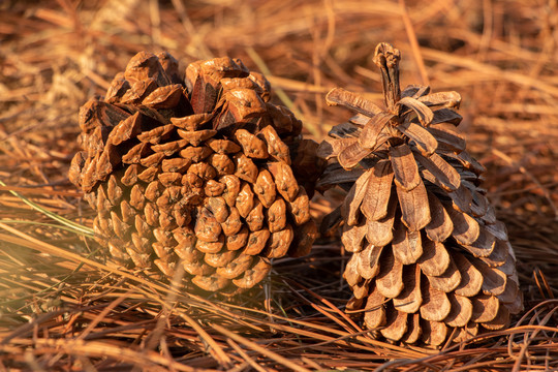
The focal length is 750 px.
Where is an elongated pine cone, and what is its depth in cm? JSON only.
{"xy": [416, 217], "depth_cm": 21.8}
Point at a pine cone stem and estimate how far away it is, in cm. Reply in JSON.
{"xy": [389, 73], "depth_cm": 22.2}
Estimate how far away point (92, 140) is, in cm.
22.3
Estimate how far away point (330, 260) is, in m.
0.277
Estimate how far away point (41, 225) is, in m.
0.269
